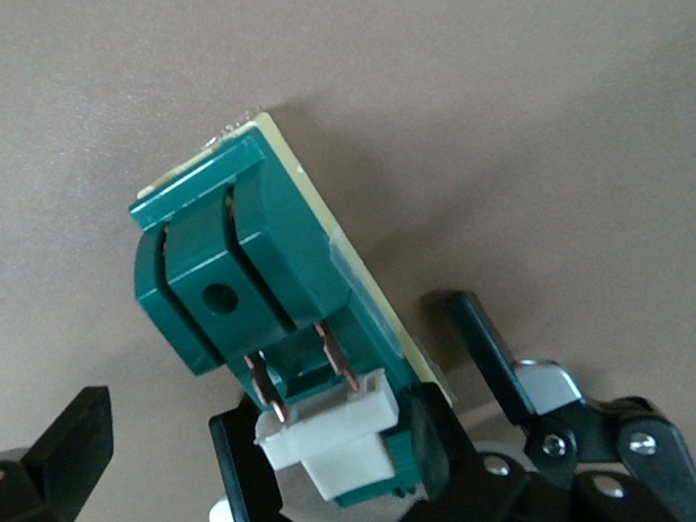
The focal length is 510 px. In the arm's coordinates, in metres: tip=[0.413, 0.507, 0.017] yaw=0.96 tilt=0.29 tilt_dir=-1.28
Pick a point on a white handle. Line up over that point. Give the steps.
White handle: at (332, 444)
Going straight down, the gripper lands at: (262, 393)
Offset right in the picture ≈ 0.026 m
Offset up in the picture ≈ 0.005 m (as if seen from straight overhead; perspective puts the point's pixel below the landing spot)
Picture right, in the arm's axes = (cos(yaw), sin(yaw)) = (cos(0.96), sin(0.96)) = (0.574, 0.819)
Picture up, in the arm's axes = (-sin(yaw), cos(yaw)) = (-0.819, 0.574)
Move = offset right · picture right + offset up · picture up = 0.026 · (0.574, 0.819) + 0.005 · (-0.819, 0.574) = (0.011, 0.024) m
Goal = tip + move = (0.413, 0.507) + (0.011, 0.024) = (0.424, 0.531) m
Length of the move = √(0.011² + 0.024²) = 0.026 m
Already lined up (within 0.02 m)? 0.026 ≥ 0.02, so no
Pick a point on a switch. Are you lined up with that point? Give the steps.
Switch: at (255, 272)
Going straight down, the gripper lands at: (262, 393)
Offset right in the picture ≈ 0.007 m
Offset up in the picture ≈ 0.058 m
Picture right, in the arm's axes = (cos(yaw), sin(yaw)) = (cos(0.96), sin(0.96)) = (0.574, 0.819)
Picture up, in the arm's axes = (-sin(yaw), cos(yaw)) = (-0.819, 0.574)
Move = offset right · picture right + offset up · picture up = 0.007 · (0.574, 0.819) + 0.058 · (-0.819, 0.574) = (-0.043, 0.039) m
Goal = tip + move = (0.413, 0.507) + (-0.043, 0.039) = (0.370, 0.546) m
Length of the move = √((-0.043)² + 0.039²) = 0.058 m
Lined up (within 0.02 m)? 0.058 ≥ 0.02, so no
